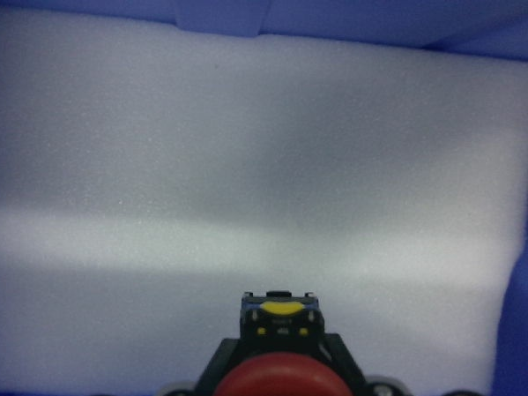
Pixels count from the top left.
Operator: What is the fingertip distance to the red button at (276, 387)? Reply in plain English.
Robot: roughly 1.8 inches
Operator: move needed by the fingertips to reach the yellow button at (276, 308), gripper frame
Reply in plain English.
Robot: That's 0.1 inches to the left, 0.9 inches up and 0.4 inches back.
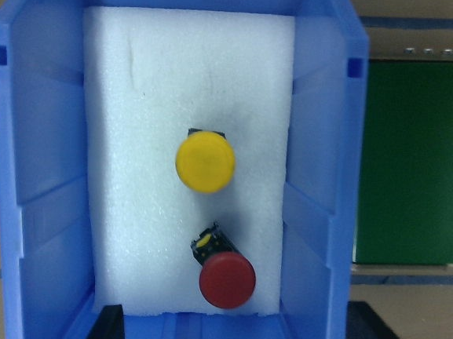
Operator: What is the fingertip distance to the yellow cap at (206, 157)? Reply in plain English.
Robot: roughly 4.0 inches
